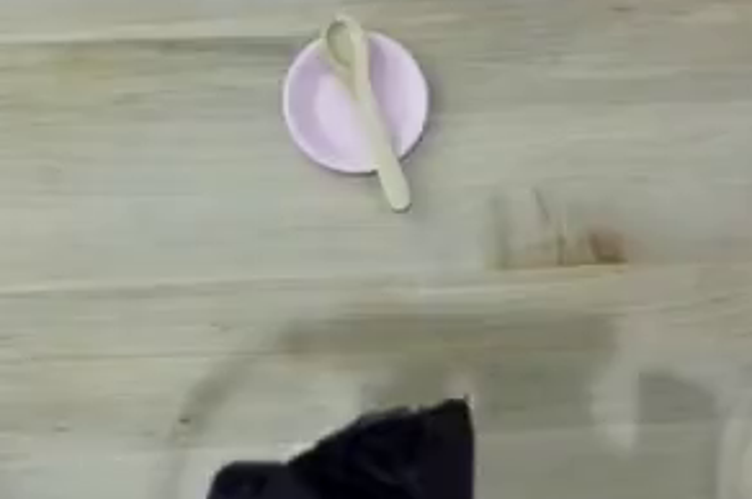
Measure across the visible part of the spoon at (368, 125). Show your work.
Actual size ≈ 10.9 cm
Opposite edges: (338, 16), (392, 210)
Size in pixels = √((392 − 338)² + (210 − 16)²) = 201 px
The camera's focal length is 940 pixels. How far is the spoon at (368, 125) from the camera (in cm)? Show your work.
Distance = focal length × actual size / size in pixels = 940 × 10.9 / 201 = 51.0 cm
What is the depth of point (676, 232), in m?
0.53
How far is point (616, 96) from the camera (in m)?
0.53
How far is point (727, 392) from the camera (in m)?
0.53
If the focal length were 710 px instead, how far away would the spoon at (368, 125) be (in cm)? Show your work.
Distance = focal length × actual size / size in pixels = 710 × 10.9 / 201 = 38.5 cm
